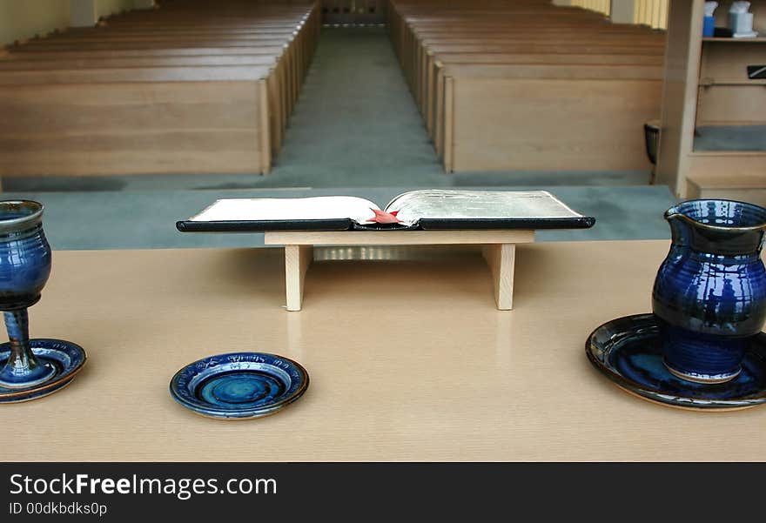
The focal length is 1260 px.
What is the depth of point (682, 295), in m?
1.196
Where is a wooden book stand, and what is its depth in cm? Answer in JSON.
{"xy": [488, 242], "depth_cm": 142.5}
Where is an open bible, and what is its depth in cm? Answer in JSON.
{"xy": [392, 213], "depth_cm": 151.1}
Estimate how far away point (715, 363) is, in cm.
121.8
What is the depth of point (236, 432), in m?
1.169
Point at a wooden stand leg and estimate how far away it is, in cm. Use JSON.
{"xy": [501, 272], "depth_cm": 143.9}
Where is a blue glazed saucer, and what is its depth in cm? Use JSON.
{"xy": [239, 385], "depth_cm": 123.5}
